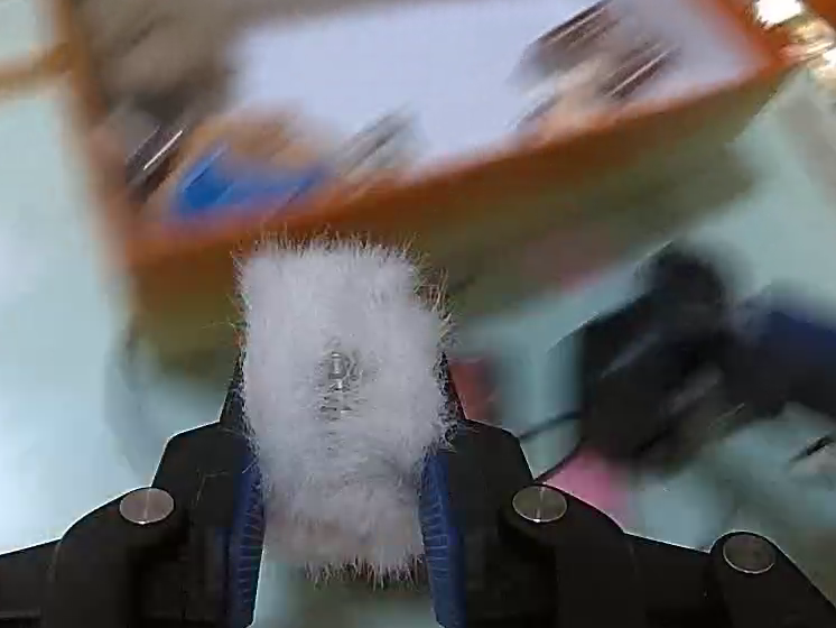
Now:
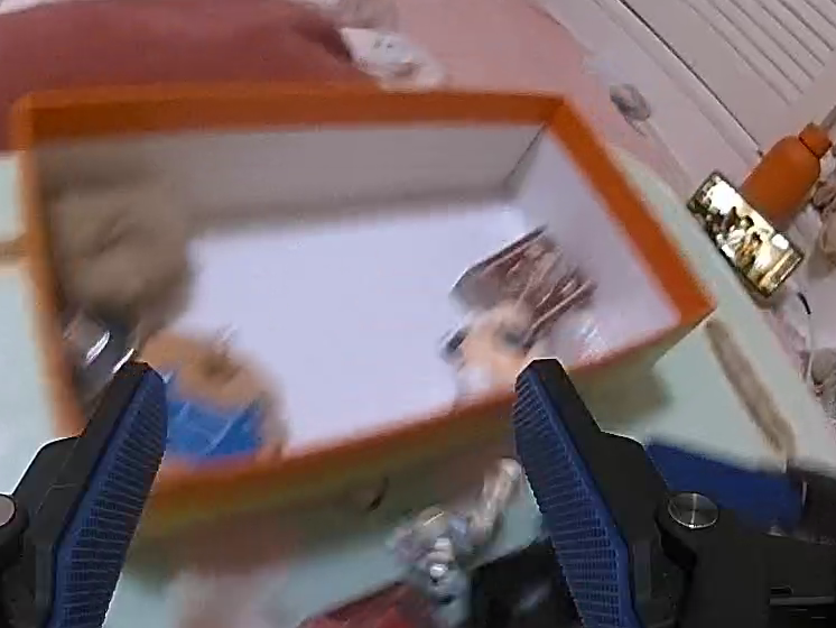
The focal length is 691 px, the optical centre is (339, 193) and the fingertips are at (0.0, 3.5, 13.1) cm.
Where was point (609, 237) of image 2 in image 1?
out of view
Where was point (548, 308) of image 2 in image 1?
[634, 69]
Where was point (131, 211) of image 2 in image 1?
[168, 2]
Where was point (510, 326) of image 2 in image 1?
[592, 90]
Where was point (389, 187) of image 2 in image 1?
out of view
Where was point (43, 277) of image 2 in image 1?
[77, 83]
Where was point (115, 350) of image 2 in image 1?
[161, 137]
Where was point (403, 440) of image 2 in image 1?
[497, 175]
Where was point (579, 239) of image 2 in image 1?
[655, 3]
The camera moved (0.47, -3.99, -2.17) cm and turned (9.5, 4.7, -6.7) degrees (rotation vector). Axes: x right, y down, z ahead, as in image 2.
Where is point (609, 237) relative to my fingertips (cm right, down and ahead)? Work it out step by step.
In image 1: out of view, so can't triangulate
Estimated depth ≈ 28.9 cm
Right of the camera ≈ 11.9 cm
Down from the camera ≈ 1.9 cm
From the fingertips = (right, down, depth) − fingertips = (11.9, 1.9, 28.9) − (0.0, 3.5, 13.1) = (11.9, -1.6, 15.8) cm
Would the fingertips close on that exact spot? no
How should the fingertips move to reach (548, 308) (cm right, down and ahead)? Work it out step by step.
In image 1: (634, 69)
Lens distortion: too large to triangulate
Estimated depth ≈ 27.7 cm
Right of the camera ≈ 8.7 cm
Down from the camera ≈ 4.8 cm
From the fingertips = (right, down, depth) − fingertips = (8.7, 4.8, 27.7) − (0.0, 3.5, 13.1) = (8.7, 1.3, 14.6) cm
Would the fingertips close on that exact spot? no
